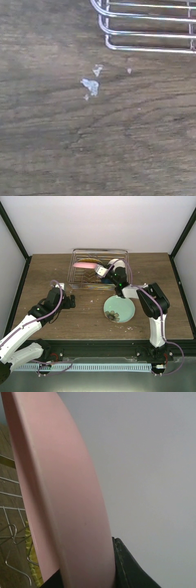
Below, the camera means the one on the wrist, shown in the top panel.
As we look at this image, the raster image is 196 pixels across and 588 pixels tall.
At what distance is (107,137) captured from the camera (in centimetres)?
28.7

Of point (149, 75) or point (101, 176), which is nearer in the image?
point (101, 176)

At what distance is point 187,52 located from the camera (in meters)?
0.32

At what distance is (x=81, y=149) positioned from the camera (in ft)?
0.93

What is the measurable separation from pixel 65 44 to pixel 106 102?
5.9cm

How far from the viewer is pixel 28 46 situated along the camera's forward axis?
12.58 inches

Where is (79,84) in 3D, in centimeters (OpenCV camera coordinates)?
(-1.3, -1.0, 30.5)

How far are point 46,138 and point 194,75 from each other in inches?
4.88

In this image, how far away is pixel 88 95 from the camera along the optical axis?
0.30 m

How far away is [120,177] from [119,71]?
8.4cm

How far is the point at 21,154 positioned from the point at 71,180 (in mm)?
39

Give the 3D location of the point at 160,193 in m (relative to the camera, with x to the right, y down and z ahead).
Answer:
(0.043, 0.067, 0.269)

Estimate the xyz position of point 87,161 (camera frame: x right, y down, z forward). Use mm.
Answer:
(-7, 45, 279)

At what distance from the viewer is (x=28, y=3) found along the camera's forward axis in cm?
33.8

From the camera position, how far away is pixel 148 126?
11.45 inches

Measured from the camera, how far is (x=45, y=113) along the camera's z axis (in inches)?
11.61

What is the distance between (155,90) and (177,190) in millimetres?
79

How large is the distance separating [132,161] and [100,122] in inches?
1.48

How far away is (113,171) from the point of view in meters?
0.28
